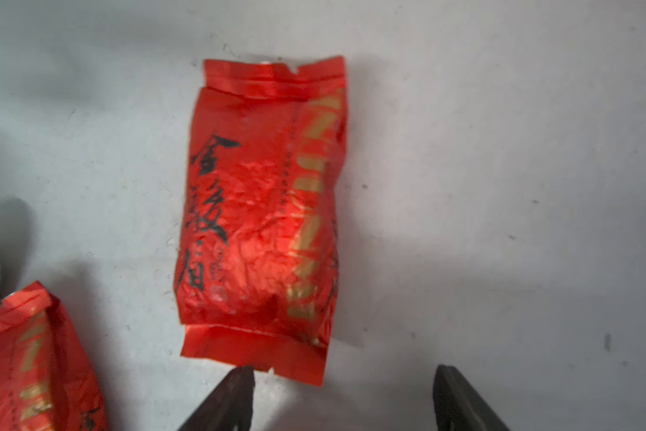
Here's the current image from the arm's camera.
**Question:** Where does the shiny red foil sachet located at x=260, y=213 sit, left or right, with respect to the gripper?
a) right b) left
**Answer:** b) left

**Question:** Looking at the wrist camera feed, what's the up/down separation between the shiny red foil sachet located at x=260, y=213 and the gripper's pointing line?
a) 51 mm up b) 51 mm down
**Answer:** a) 51 mm up

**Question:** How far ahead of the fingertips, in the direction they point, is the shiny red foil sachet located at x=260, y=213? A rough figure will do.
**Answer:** 13 mm.

